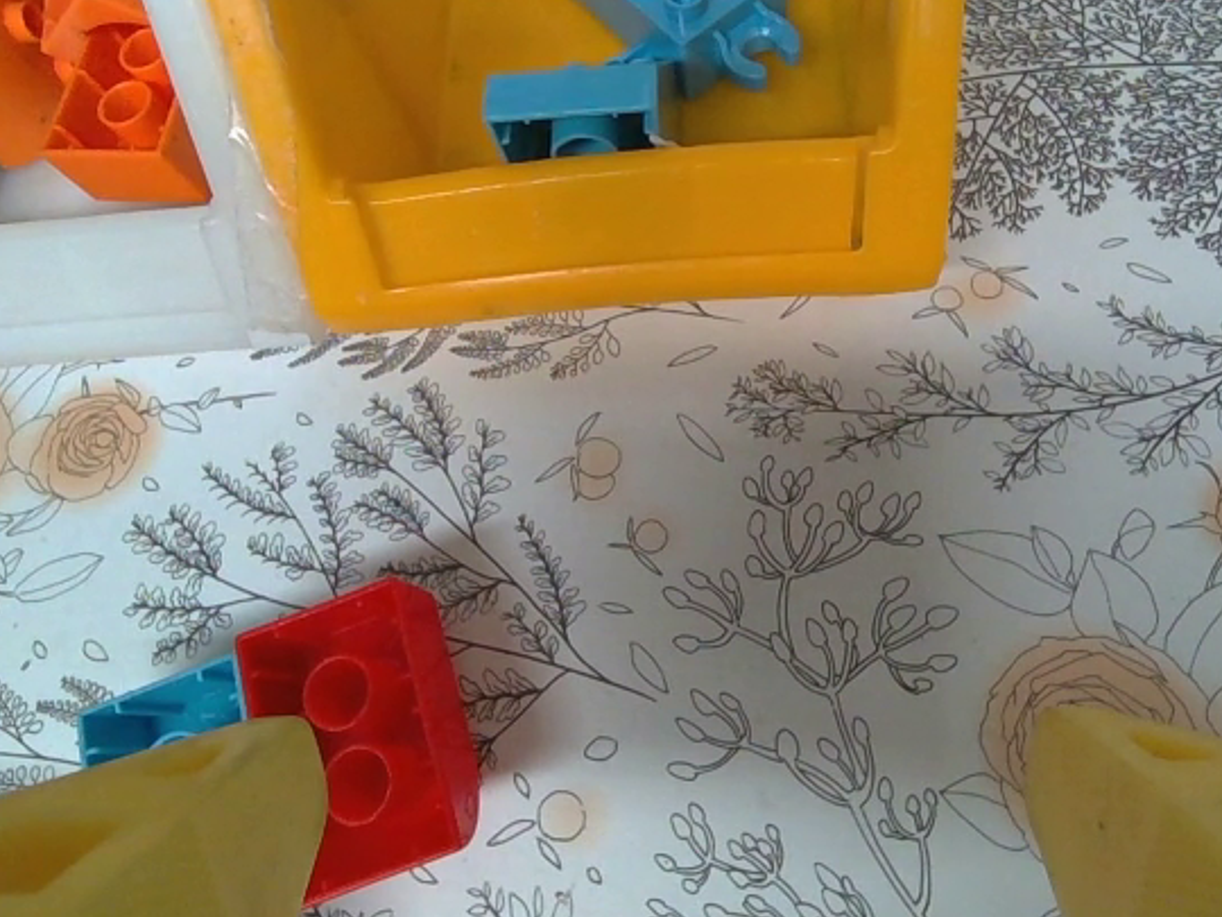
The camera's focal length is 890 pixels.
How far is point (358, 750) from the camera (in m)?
0.150
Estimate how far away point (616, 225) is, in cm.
16.0
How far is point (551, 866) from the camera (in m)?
0.160
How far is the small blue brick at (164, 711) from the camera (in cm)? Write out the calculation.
True size: about 2.9 cm
Edge pixels: (80, 740), (238, 687)
Apparent size = sqrt((238 - 80)^2 + (740 - 687)^2) = 167 px
Depth = focal length * true size / apparent size = 890 * 2.9 / 167 = 15.5 cm
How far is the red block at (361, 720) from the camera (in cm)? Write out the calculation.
True size: about 4.7 cm
Edge pixels: (325, 602), (407, 868)
Apparent size = sqrt((407 - 325)^2 + (868 - 602)^2) = 278 px
Depth = focal length * true size / apparent size = 890 * 4.7 / 278 = 15.0 cm
